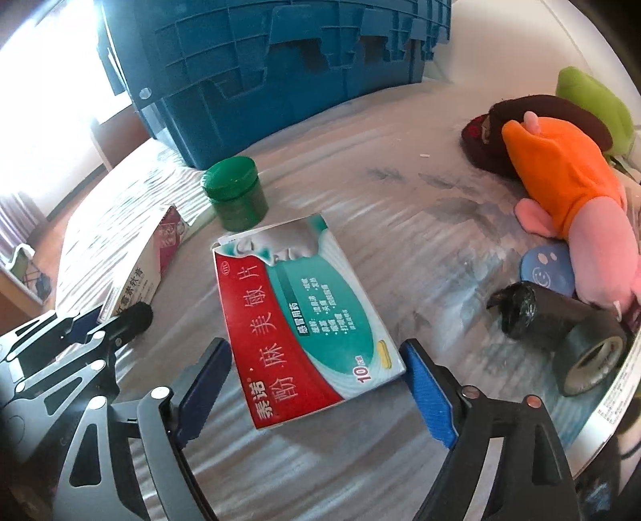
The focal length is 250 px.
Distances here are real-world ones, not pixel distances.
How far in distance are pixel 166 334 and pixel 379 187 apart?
0.600ft

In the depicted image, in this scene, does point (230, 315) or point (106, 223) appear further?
point (106, 223)

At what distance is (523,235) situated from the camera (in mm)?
144

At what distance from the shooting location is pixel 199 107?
169 mm

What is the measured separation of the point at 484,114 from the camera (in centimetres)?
19.3

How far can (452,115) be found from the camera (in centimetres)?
27.3

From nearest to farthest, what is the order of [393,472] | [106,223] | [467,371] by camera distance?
[393,472] → [467,371] → [106,223]

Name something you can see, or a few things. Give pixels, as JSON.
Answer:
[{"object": "blue smiley disc", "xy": [545, 268]}]

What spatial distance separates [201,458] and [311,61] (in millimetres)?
348

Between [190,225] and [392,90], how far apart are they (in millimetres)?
387

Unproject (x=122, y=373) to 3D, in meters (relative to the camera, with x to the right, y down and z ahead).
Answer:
(-0.125, 0.065, 0.113)

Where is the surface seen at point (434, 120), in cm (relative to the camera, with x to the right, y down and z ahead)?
(16.0, -20.6, 25.9)

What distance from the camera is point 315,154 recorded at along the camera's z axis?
217 mm

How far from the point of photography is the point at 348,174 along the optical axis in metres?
0.194

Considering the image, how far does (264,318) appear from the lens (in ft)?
0.352

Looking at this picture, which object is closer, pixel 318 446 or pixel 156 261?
pixel 318 446

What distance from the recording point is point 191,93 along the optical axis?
0.501 feet

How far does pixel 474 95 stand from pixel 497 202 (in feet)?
1.476
